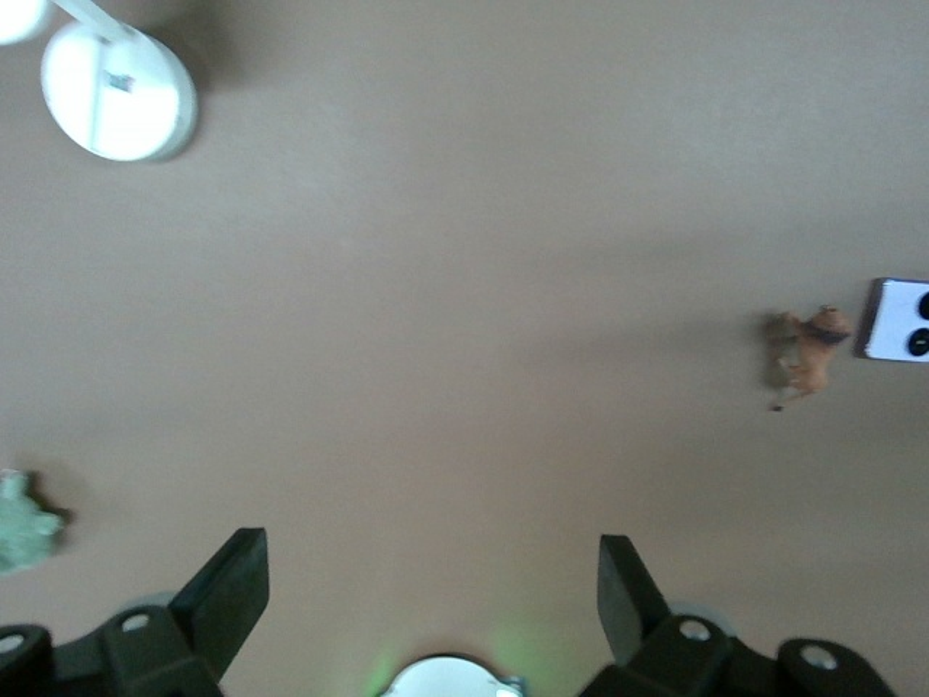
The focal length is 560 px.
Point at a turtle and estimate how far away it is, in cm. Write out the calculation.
Position in the image: (26, 522)
Endpoints: (34, 474), (34, 565)
Apparent span = 565 - 474 = 91 px
True span ~ 10.1 cm
Distance = focal length * true span / apparent span = 560 * 10.1 / 91 = 62.2 cm
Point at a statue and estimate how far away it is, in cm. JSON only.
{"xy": [801, 353], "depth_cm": 56.5}
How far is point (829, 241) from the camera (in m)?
0.58
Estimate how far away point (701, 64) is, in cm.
53.3
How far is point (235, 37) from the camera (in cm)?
52.3
